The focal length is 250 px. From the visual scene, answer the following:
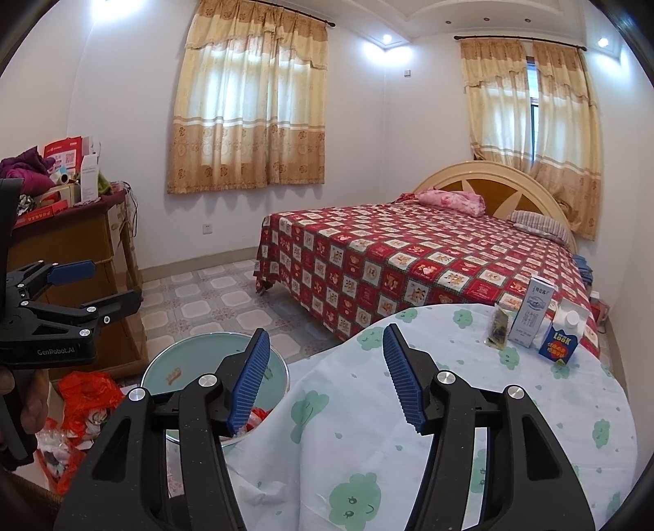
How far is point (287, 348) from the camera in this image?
1231mm

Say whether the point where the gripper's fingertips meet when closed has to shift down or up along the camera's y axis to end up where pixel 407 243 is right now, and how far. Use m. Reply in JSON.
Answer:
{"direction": "up", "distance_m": 0.129}

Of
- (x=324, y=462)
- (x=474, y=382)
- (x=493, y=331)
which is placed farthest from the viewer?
(x=493, y=331)

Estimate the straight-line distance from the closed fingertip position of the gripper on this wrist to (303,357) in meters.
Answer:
1.124

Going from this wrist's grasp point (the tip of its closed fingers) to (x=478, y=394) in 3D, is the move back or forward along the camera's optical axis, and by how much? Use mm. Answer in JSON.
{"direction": "back", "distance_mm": 58}

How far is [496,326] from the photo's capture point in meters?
0.387

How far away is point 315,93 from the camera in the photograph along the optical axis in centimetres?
208.5

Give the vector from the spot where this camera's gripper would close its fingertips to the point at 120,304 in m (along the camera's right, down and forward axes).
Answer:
(-0.142, -0.011, 0.003)

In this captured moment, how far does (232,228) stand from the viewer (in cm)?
215.4

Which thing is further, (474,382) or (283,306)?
(283,306)

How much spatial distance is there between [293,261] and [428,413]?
4.101 feet

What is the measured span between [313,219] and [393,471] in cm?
118.8

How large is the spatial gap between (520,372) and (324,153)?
2.498 metres

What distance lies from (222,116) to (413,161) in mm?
2131

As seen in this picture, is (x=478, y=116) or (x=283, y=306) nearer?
(x=283, y=306)

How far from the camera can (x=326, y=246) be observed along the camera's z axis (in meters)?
1.058

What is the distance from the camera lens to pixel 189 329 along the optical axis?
1278 millimetres

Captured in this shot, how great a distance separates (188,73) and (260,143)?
0.938 meters

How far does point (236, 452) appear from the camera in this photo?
203mm

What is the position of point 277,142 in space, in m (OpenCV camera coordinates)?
(-0.408, -1.118, 2.020)

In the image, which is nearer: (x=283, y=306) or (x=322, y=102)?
(x=283, y=306)

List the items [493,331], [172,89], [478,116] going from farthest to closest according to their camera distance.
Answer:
[478,116]
[172,89]
[493,331]

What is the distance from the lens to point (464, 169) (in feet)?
7.203

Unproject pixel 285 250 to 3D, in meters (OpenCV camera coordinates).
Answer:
(-0.204, -0.096, 1.352)

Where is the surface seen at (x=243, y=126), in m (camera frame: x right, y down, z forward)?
(-0.670, -1.199, 1.810)

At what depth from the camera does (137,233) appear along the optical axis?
1.605 meters

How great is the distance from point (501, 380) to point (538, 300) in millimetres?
162
